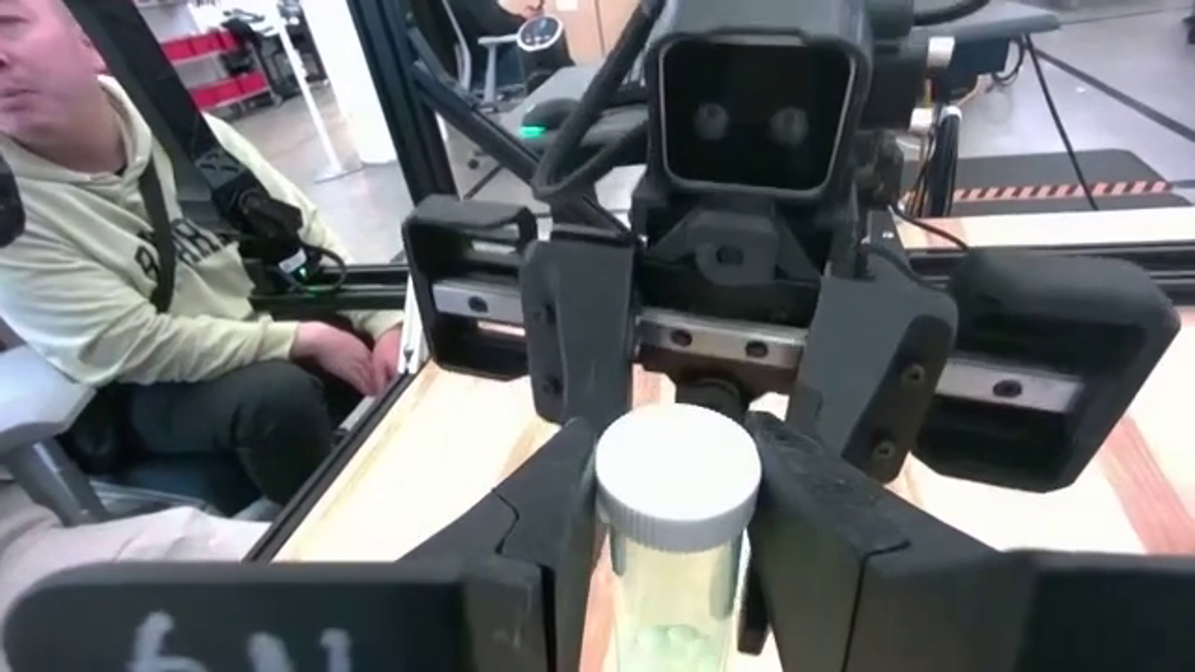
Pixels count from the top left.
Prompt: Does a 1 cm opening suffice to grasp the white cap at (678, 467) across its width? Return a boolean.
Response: false

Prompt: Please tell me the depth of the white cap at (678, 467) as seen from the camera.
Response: around 92 mm

